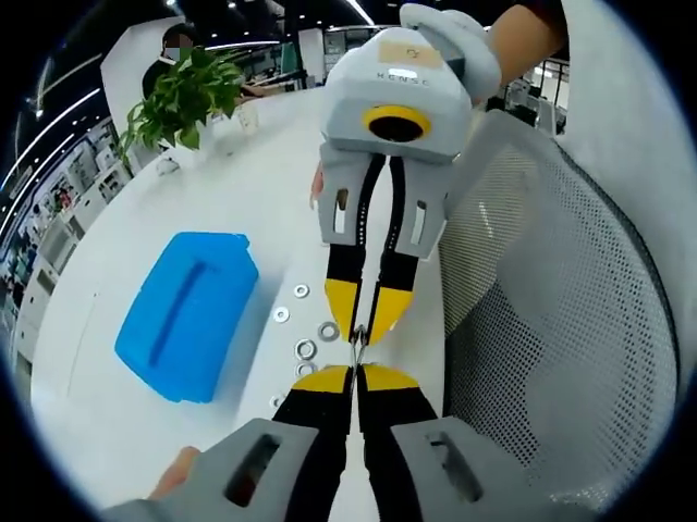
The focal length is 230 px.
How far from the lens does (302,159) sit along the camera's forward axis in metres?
0.423

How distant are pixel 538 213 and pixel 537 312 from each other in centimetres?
9.5

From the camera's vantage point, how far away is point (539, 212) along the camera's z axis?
16.2 centimetres

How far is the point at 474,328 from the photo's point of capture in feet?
0.691

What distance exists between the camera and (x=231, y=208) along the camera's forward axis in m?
0.334

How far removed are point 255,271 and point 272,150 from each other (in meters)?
0.378

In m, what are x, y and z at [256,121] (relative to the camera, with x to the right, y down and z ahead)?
(-0.307, -0.456, 0.594)

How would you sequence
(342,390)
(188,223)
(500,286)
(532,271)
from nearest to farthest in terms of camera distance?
(342,390) < (532,271) < (500,286) < (188,223)

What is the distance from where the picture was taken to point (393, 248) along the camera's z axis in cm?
13.4

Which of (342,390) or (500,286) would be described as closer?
(342,390)

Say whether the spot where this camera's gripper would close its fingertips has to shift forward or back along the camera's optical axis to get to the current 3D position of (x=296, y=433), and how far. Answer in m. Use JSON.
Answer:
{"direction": "back", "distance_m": 0.064}

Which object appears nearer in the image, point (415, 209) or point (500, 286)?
point (415, 209)

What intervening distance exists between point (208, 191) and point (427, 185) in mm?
435

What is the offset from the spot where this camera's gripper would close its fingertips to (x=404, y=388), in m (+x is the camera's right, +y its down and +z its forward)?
(0.018, -0.008, -0.035)

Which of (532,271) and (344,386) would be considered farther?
(532,271)

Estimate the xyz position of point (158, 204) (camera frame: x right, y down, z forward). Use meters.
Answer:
(-0.468, -0.139, 0.396)

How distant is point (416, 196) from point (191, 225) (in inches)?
14.40

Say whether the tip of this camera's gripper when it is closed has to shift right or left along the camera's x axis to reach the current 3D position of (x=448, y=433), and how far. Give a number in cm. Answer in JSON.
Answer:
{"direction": "right", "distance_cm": 2.4}

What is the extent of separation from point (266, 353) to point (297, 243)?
0.136 metres

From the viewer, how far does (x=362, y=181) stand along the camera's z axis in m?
0.130

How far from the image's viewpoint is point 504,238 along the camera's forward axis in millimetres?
205

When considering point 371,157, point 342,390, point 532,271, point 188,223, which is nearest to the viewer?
point 342,390

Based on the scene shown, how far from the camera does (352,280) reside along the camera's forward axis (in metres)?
0.141

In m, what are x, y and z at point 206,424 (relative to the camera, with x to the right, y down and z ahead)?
(-0.131, 0.147, 0.135)

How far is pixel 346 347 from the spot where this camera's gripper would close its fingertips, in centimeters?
7.2

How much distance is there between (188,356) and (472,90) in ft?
0.995

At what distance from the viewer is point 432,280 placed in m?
0.222
